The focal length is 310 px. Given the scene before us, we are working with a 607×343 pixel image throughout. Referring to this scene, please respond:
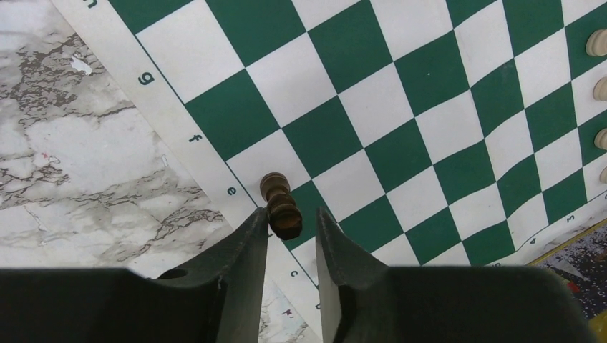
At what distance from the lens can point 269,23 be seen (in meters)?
0.155

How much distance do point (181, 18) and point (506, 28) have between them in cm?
18.3

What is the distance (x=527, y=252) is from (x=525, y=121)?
0.118m

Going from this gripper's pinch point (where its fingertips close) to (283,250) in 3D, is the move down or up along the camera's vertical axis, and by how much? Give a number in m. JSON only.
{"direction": "down", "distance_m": 0.031}

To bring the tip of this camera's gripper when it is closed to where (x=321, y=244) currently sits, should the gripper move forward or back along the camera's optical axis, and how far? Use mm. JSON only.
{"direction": "back", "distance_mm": 50}

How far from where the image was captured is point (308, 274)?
216 mm

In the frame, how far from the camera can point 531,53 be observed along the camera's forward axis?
19.3cm

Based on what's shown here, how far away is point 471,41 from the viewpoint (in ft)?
0.595

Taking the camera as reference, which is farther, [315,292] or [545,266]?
[545,266]

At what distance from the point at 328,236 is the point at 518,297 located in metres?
0.074

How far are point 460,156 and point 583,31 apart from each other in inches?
4.23

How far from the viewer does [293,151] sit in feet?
0.596

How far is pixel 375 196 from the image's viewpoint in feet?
0.672

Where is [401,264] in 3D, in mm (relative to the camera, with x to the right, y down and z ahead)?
(71, 67, 232)

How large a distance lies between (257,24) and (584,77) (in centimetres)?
22.0

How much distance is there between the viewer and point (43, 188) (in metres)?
0.160

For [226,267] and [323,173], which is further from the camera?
[323,173]

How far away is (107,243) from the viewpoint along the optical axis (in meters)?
0.178

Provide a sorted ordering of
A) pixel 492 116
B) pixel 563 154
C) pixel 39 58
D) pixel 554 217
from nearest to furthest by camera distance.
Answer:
1. pixel 39 58
2. pixel 492 116
3. pixel 563 154
4. pixel 554 217

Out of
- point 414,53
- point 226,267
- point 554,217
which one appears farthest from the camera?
point 554,217

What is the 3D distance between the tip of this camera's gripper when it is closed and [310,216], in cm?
5.1

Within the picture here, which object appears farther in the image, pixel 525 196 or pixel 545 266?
pixel 545 266

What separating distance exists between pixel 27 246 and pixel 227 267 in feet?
0.532

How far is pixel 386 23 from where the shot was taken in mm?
167

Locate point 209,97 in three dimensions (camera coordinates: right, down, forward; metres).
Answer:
(-0.051, -0.041, 0.161)

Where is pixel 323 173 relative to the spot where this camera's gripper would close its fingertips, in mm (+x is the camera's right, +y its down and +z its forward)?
(18, -20, 42)

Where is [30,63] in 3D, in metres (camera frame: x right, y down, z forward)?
(-0.126, -0.051, 0.140)
